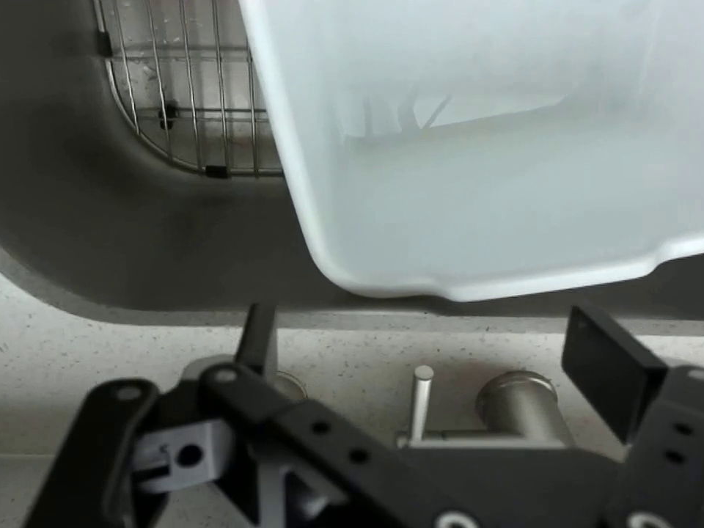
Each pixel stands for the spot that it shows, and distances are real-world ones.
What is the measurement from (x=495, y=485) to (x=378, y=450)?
20 mm

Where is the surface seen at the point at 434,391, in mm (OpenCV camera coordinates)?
(56, 88, 375)

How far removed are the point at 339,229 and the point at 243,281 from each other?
8.4cm

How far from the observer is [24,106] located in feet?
1.201

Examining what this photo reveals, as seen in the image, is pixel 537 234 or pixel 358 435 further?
pixel 537 234

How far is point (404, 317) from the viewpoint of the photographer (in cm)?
36.1

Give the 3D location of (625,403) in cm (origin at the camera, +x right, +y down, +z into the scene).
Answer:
(6.6, 3.4, 13.4)

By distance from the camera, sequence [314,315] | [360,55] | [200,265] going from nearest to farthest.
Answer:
[314,315]
[200,265]
[360,55]

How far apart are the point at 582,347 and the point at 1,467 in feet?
1.387

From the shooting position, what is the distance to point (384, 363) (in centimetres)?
36.1

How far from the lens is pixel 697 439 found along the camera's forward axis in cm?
9.2

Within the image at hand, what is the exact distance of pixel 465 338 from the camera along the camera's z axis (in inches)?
13.87

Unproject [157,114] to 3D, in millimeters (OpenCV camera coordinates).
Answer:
(-183, -140, 494)

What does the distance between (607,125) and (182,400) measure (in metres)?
0.470

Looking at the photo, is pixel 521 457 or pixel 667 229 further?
pixel 667 229

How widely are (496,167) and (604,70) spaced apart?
0.398ft

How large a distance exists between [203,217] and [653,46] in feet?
1.301

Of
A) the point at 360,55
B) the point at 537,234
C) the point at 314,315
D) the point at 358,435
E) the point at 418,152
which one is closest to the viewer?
the point at 358,435

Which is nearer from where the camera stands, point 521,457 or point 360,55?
point 521,457

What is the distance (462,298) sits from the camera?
0.365 metres

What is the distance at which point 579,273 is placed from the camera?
358mm

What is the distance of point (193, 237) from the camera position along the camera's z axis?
45.2 centimetres

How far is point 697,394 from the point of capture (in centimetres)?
11.4
